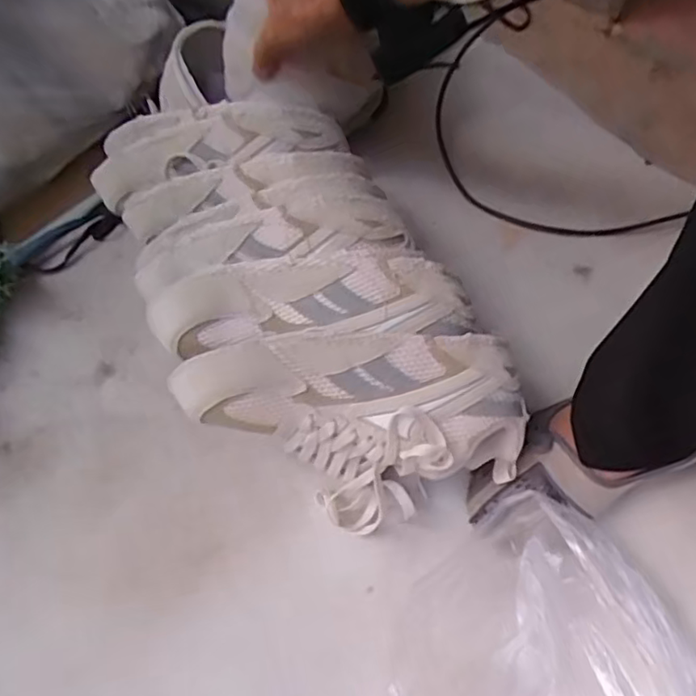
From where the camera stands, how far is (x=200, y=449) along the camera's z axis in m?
0.503

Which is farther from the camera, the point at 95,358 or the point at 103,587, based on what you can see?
the point at 95,358

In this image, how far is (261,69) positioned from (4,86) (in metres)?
0.244

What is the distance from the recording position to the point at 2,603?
0.450 metres

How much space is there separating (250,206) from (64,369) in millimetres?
234

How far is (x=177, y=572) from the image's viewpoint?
18.13 inches

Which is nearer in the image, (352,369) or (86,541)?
(352,369)

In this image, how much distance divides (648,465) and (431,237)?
0.297 m

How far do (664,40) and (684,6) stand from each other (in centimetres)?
4.2

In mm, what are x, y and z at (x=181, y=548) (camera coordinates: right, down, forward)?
(-126, 151, 470)

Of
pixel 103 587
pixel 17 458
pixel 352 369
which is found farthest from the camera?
pixel 17 458

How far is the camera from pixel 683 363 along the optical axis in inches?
13.72

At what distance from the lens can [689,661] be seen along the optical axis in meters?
0.361

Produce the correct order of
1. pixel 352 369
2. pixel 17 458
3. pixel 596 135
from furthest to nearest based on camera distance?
1. pixel 596 135
2. pixel 17 458
3. pixel 352 369

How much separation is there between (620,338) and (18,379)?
18.86 inches

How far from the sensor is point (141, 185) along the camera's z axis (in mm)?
549

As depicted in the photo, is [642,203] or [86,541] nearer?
[86,541]

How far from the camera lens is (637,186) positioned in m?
0.675

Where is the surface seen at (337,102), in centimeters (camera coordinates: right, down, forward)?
(-1.0, -23.4, 59.5)

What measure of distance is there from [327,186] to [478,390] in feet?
0.583

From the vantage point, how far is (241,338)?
0.433 m

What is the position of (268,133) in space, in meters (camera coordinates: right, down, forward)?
(-0.062, -0.167, 0.486)

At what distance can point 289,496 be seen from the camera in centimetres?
47.9
